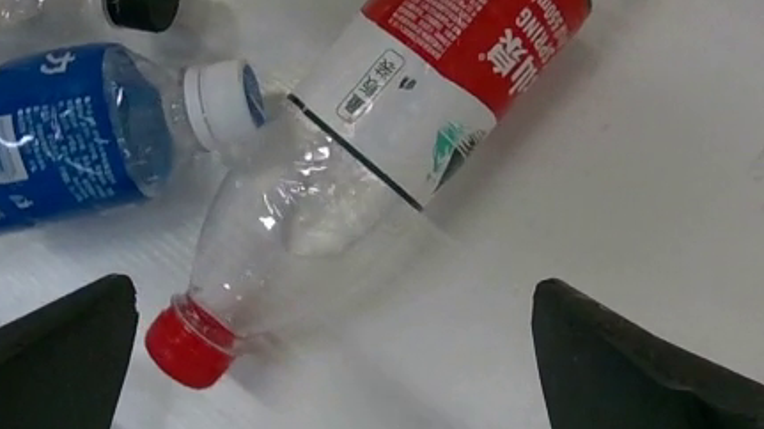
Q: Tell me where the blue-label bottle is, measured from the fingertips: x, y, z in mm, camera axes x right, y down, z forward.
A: (-102, -38, 89)
